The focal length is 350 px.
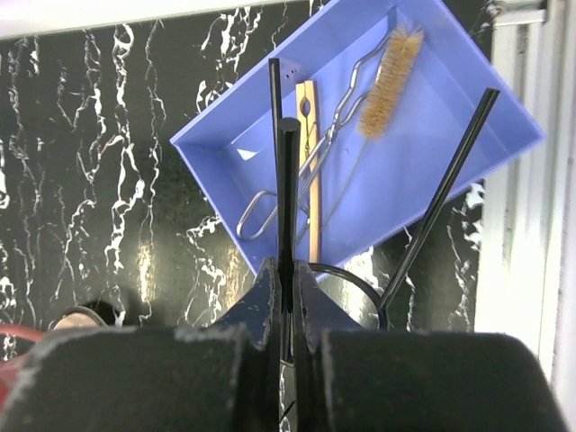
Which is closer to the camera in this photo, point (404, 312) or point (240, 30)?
point (404, 312)

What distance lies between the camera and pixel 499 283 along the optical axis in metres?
0.305

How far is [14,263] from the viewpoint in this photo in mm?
464

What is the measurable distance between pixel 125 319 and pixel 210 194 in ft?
0.739

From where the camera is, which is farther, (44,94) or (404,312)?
(44,94)

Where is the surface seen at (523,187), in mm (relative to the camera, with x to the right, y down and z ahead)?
(195, -27, 293)

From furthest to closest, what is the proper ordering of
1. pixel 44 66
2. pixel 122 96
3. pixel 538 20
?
1. pixel 44 66
2. pixel 122 96
3. pixel 538 20

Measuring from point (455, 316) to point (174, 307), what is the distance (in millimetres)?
293

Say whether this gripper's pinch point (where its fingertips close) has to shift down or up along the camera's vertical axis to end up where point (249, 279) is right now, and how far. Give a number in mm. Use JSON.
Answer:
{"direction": "down", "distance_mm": 43}

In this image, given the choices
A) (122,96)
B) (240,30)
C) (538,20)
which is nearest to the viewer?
(538,20)

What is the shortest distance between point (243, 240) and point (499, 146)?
225 millimetres

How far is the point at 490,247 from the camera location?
30.5 cm

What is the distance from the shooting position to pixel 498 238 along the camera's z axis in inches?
11.91

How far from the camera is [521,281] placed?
300 mm

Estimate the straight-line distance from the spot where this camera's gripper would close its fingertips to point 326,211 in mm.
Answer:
193

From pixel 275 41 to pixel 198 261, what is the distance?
240 millimetres

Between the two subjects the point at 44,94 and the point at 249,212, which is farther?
the point at 44,94

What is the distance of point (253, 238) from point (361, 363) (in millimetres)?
283

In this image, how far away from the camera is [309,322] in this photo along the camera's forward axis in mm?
81

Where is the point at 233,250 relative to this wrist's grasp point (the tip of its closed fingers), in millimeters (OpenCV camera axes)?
(-59, 13, 223)

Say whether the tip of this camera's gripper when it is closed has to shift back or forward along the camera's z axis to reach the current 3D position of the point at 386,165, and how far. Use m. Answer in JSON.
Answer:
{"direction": "forward", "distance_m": 0.169}

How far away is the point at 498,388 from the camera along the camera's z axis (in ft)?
0.099

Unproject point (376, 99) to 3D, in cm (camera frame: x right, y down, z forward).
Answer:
(7.3, -10.3, 30.0)

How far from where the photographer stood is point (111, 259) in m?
0.418

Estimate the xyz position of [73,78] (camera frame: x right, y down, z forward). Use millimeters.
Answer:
(-262, -169, 418)

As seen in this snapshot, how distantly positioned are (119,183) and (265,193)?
18.7 centimetres

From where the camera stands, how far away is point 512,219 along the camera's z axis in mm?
298
